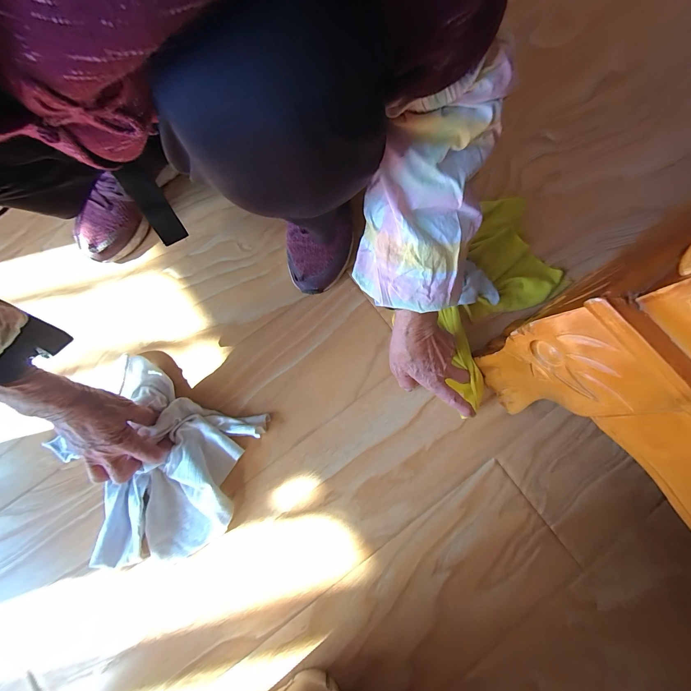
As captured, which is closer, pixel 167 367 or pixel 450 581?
pixel 450 581

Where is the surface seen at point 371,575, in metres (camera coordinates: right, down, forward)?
(0.033, 0.290, 0.393)

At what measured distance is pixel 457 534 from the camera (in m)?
0.399

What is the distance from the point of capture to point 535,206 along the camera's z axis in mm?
490

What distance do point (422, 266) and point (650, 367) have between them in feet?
0.542

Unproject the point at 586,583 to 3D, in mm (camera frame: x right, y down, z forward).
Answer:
(299, 296, 388)

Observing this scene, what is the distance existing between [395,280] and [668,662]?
552 mm

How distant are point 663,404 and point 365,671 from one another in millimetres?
431

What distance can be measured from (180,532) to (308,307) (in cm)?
34.5

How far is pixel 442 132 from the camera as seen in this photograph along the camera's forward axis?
0.213m

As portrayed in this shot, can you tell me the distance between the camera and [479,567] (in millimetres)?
392

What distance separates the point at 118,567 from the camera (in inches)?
15.50

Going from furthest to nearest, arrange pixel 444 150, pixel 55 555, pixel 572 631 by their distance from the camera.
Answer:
1. pixel 55 555
2. pixel 572 631
3. pixel 444 150

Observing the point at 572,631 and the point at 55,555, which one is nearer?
the point at 572,631

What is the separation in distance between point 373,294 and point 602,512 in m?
0.411

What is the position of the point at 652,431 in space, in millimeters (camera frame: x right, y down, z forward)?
(215, 60, 218)

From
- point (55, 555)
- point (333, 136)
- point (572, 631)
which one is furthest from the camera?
point (55, 555)

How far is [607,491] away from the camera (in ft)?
1.329

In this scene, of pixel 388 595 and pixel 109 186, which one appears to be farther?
pixel 109 186

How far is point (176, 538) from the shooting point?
0.406 metres

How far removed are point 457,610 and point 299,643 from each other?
197 millimetres

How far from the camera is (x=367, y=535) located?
0.402 m

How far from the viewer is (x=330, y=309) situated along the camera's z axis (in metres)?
0.459
